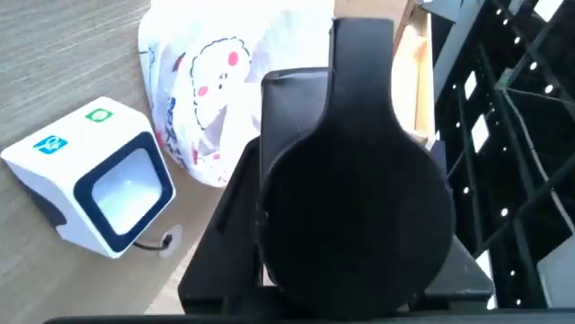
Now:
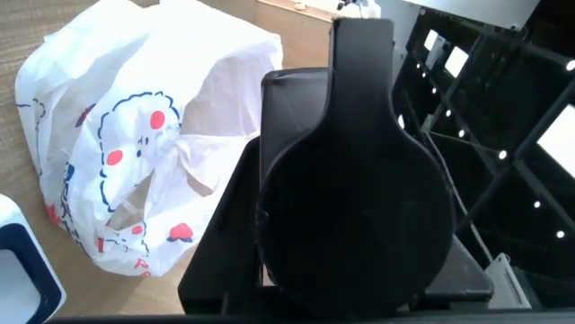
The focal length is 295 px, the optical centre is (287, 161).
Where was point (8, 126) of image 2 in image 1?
[133, 69]
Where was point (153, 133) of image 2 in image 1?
[230, 69]
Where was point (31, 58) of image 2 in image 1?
[145, 17]
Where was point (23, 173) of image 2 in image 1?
[143, 104]
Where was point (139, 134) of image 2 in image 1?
[220, 71]
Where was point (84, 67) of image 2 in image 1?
[180, 20]
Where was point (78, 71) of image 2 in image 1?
[176, 24]
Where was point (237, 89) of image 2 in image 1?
[293, 40]
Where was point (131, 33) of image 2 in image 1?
out of view
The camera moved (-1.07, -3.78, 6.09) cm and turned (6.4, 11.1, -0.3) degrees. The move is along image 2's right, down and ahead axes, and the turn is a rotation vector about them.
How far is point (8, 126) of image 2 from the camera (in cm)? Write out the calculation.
In image 1: (133, 69)
Lens distortion: small
Without the rotation = (133, 69) rotated by (-6.4, -11.1, 0.3) degrees = (58, 94)
Parallax in x = 58 - 8 = 50 px
Pixels from centre = 58 - 287 = -229 px
Depth = (focal length * move right - pixels from centre * move ahead) / parallax = (295 * (-1.07) - (-229) * 6.09) / 50 = (-315.65 - (-1394.61)) / 50 = 1078.96 / 50 = 21.6 cm
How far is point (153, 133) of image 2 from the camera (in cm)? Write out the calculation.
In image 1: (230, 69)
Lens distortion: small
Without the rotation = (230, 69) rotated by (-6.4, -11.1, 0.3) degrees = (171, 100)
Parallax in y = 100 - 133 = -33 px
Pixels from centre = 100 - 161 = -61 px
Depth = (focal length * move down - pixels from centre * move ahead) / parallax = (295 * (-3.78) - (-61) * 6.09) / (-33) = (-1115.1 - (-371.49)) / (-33) = -743.61 / (-33) = 22.5 cm
